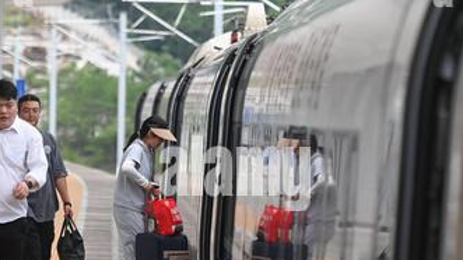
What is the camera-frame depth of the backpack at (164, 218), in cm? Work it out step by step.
Edge pixels: (165, 197), (165, 235)
True span across the line of sight ≈ 29.9 cm
Apparent span = 235 - 197 = 38 px
Focal length ≈ 1720 px
Distance from the camera = focal length × true span / apparent span = 1720 × 29.9 / 38 = 1353.4 cm
